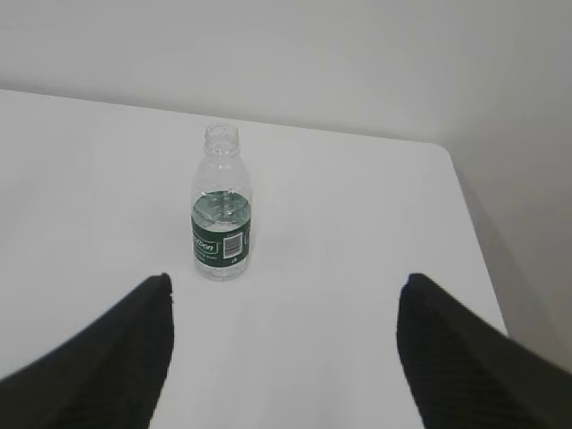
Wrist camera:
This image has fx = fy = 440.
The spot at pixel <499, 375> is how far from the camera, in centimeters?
The camera is 7.1 centimeters from the spot at pixel <499, 375>.
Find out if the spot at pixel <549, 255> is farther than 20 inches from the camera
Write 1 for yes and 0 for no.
1
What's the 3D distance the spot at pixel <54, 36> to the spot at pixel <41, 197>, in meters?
About 0.290 meters.
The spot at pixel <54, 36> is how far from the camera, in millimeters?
I'd estimate 682 millimeters.
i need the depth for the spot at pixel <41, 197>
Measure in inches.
About 21.4 inches from the camera.
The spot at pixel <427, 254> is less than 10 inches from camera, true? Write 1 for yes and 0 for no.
0
